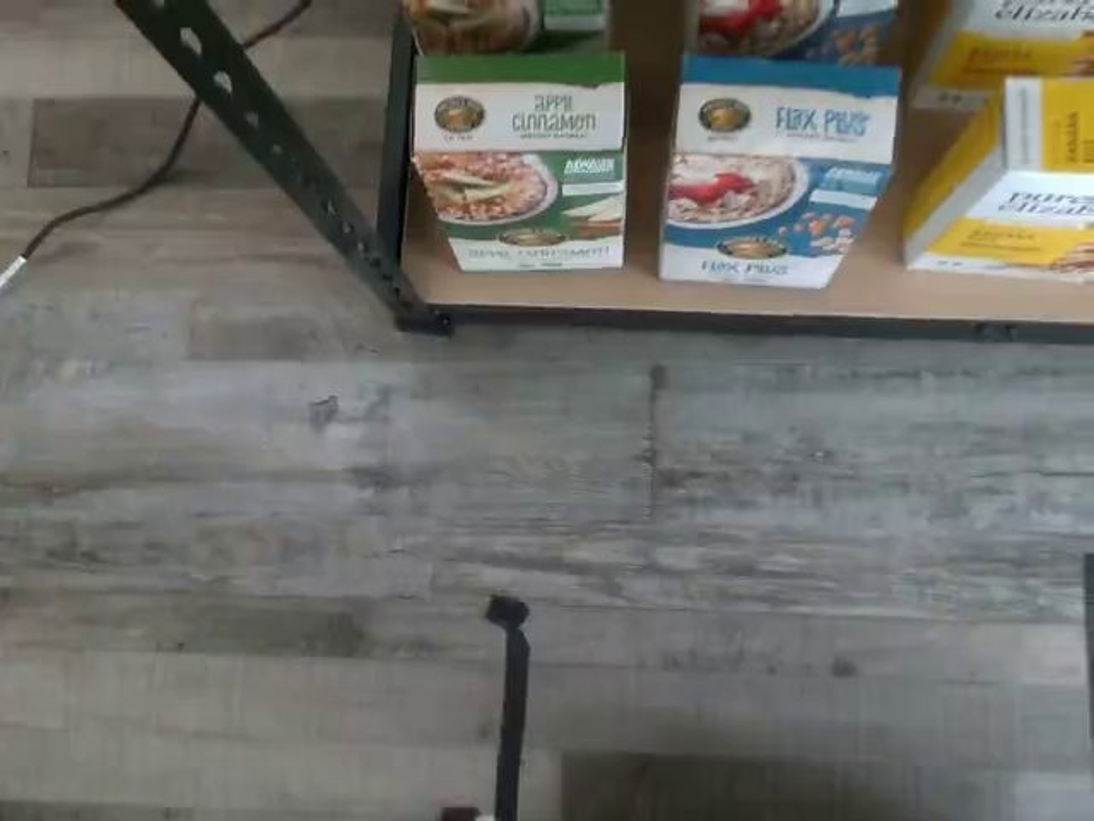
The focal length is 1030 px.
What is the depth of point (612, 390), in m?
0.862
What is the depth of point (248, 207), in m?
0.911
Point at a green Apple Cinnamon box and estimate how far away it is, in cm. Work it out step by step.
Pixel: (518, 135)
Edge pixels: (416, 165), (624, 161)
Size in the image = √((624 − 416)² + (165 − 161)²) = 208 px
True size ≈ 12.3 cm
Distance = focal length × true size ÷ size in the image = 1030 × 12.3 ÷ 208 = 60.9 cm
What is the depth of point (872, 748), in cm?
81.1
